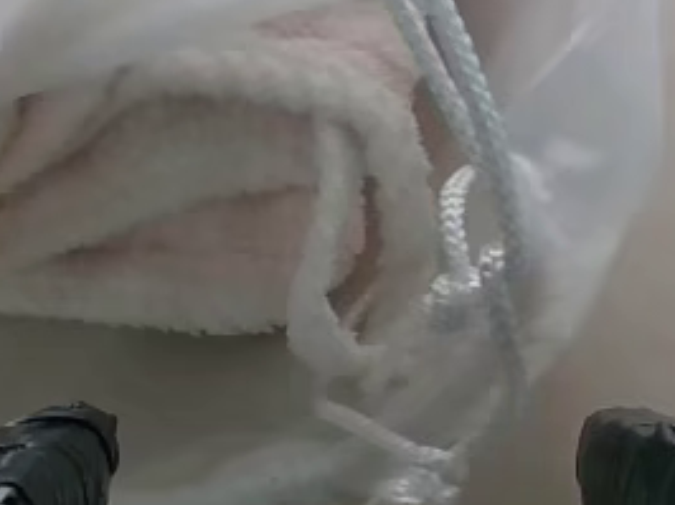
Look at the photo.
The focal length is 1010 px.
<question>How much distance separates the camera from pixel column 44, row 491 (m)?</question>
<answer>~0.073 meters.</answer>
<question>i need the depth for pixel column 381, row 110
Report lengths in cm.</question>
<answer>~14.4 centimeters.</answer>
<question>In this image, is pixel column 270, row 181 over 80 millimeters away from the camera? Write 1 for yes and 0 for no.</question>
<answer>1</answer>
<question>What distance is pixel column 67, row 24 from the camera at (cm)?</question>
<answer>~12.5 centimeters.</answer>
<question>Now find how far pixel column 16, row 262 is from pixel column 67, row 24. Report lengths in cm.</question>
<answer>~5.8 centimeters.</answer>
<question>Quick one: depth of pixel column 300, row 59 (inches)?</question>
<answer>~5.7 inches.</answer>
